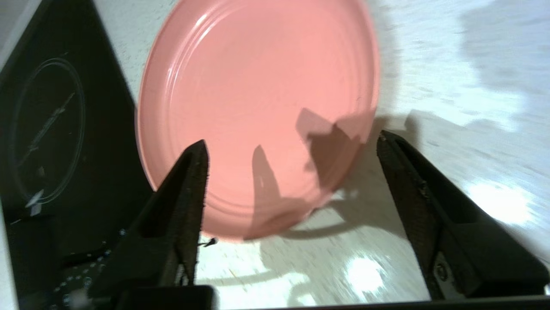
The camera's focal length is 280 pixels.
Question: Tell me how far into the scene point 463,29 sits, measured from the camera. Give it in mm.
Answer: It's 165 millimeters away.

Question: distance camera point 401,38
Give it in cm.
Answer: About 18.2 centimeters.

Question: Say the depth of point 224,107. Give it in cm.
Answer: The depth is 23.1 centimeters.

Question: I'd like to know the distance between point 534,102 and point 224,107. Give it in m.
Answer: Best guess: 0.198 meters.

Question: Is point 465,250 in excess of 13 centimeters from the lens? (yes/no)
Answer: No.

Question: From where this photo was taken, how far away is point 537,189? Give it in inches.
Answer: 5.6 inches, roughly.

